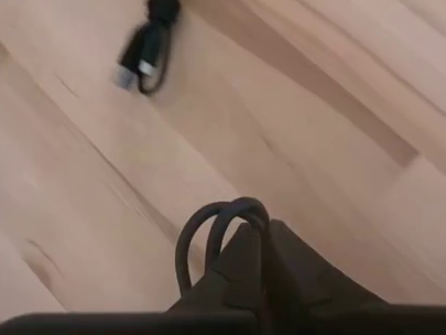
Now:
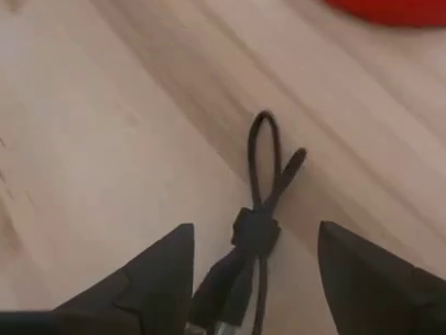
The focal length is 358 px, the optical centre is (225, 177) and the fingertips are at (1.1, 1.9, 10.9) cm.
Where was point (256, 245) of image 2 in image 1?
[162, 15]
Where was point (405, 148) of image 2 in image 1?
out of view
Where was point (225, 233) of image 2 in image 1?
[141, 11]
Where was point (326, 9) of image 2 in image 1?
out of view
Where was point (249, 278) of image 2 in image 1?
[158, 35]
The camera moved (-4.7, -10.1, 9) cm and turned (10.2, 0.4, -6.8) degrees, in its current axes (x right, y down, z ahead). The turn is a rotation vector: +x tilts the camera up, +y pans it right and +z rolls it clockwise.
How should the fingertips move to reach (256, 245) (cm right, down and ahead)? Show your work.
Match in image 1: (162, 15)
Lens distortion: small
Without the rotation = (162, 15) rotated by (-10.2, -0.4, 6.8) degrees = (178, 81)
Disparity in y = 81 - 245 = -164 px
Pixels from centre = 81 - 177 = -96 px
Depth = (focal length × move down - pixels from centre × move ahead) / disparity = (358 × (-10.1) - (-96) × 9) / (-164) = (-3615.8 - (-864)) / (-164) = -2751.8 / (-164) = 16.8 cm
Right of the camera = (x - centre x) × depth / focal length = (256 - 225) × 16.8 / 358 = 1.5 cm
Down from the camera = (y - centre y) × depth / focal length = (245 - 177) × 16.8 / 358 = 3.2 cm
From the fingertips = (right, down, depth) - fingertips = (1.5, 3.2, 16.8) - (1.1, 1.9, 10.9) = (0.4, 1.3, 5.9) cm
Is that point where the fingertips would close? no
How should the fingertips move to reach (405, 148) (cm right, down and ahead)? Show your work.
Match in image 1: out of view, so can't triangulate
Estimated depth ≈ 17.7 cm
Right of the camera = (x - centre x) × depth / focal length = (405 - 225) × 17.7 / 358 = 8.9 cm
Down from the camera = (y - centre y) × depth / focal length = (148 - 177) × 17.7 / 358 = -1.4 cm
From the fingertips = (right, down, depth) - fingertips = (8.9, -1.4, 17.7) - (1.1, 1.9, 10.9) = (7.8, -3.3, 6.8) cm
Is that point where the fingertips would close? no
